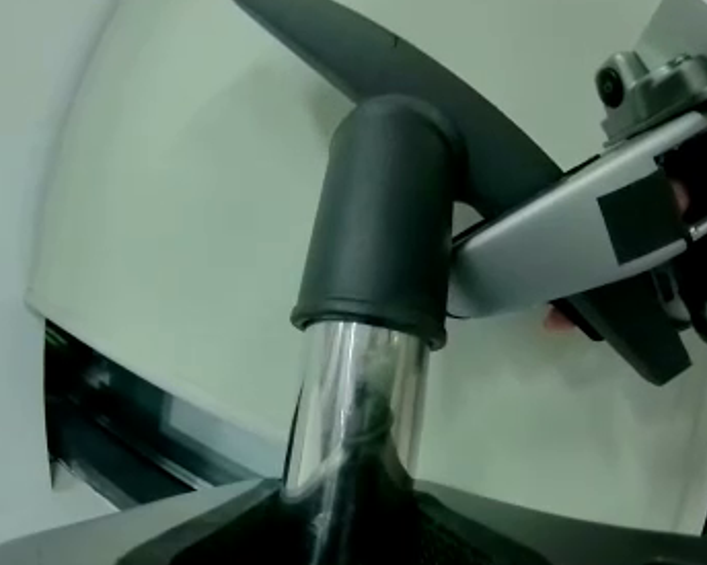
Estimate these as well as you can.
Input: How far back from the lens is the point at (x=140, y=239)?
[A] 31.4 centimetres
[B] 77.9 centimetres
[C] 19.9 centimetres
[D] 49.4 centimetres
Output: [C]
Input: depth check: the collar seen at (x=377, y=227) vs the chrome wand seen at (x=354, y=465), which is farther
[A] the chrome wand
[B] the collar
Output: [B]
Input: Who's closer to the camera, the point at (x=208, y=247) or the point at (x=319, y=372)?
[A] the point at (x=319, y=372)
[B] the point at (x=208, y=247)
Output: [A]
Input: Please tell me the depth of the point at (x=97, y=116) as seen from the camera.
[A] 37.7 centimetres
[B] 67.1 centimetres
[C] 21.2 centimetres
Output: [C]
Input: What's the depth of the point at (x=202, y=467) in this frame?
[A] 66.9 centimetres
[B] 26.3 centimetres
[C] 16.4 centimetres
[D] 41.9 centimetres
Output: [D]
